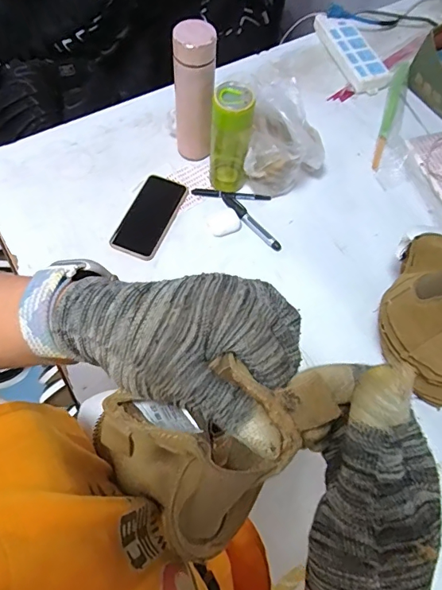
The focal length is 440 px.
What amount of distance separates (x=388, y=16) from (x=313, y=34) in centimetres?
22.4

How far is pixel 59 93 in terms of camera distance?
138.3 centimetres

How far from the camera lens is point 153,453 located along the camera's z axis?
31.3cm

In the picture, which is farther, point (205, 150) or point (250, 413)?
point (205, 150)

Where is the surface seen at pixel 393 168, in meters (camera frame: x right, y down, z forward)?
(0.331, -0.244, 0.855)

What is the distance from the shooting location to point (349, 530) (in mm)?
183

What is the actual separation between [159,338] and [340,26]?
1.063 meters

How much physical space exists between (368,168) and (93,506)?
802 millimetres

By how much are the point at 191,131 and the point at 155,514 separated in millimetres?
661

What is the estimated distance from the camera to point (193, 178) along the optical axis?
831 millimetres

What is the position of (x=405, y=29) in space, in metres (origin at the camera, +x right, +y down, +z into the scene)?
(0.446, -0.639, 1.071)

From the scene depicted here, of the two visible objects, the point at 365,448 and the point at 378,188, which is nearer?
the point at 365,448

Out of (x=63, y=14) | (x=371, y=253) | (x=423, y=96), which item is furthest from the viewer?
(x=63, y=14)

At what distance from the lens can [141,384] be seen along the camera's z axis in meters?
0.221

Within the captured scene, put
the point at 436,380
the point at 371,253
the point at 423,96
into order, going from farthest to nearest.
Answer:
1. the point at 423,96
2. the point at 371,253
3. the point at 436,380

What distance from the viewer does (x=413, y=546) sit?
0.178m

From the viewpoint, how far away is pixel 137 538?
284mm

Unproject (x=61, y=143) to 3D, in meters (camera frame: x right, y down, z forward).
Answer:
(-0.310, -0.295, 0.864)

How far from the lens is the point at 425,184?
0.853 meters

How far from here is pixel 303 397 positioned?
0.212m

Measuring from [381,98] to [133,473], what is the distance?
3.058 feet

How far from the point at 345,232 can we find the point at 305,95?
35.0 cm

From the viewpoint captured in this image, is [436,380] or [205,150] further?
[205,150]
